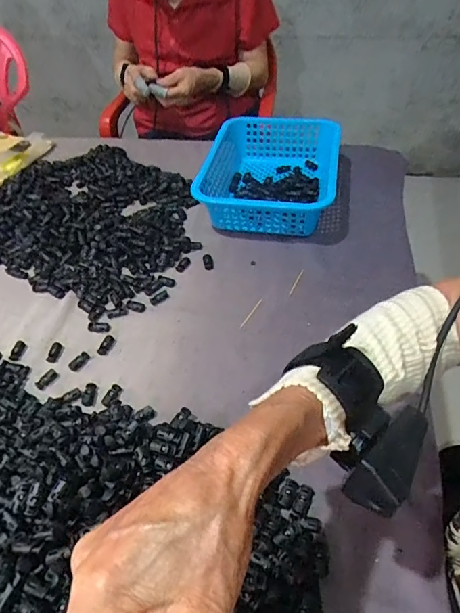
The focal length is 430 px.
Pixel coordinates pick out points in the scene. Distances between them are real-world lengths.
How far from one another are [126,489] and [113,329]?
0.230 meters

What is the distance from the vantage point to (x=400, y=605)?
35.5 centimetres

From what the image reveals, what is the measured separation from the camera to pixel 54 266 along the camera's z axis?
67.4 cm

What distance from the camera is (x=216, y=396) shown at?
50.6 cm

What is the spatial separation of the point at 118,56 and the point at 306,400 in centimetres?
119.0

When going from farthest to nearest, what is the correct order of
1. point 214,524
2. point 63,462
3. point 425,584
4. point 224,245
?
point 224,245, point 63,462, point 425,584, point 214,524

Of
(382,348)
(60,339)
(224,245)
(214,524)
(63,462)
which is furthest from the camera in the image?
(224,245)

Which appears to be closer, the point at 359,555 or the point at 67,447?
the point at 359,555

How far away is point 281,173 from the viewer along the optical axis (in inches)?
32.90

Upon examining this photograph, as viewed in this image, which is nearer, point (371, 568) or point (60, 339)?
point (371, 568)

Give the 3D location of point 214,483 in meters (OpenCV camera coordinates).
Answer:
(-0.007, 0.080, 0.194)

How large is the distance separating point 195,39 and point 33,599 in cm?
118.1

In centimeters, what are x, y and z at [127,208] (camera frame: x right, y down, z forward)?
(-18.7, -17.9, 78.4)

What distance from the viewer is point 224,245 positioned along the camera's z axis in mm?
697

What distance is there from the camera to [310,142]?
83.7cm

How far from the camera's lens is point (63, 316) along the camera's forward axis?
1.980 ft

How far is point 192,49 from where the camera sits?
1.142 meters

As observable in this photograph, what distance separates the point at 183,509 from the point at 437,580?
0.986 ft

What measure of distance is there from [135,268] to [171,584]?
534mm

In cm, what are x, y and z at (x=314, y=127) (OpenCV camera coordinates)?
(16.0, -33.8, 81.1)

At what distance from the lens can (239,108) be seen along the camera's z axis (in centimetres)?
109.9

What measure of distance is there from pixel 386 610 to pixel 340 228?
1.752 ft

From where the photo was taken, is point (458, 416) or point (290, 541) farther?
point (458, 416)
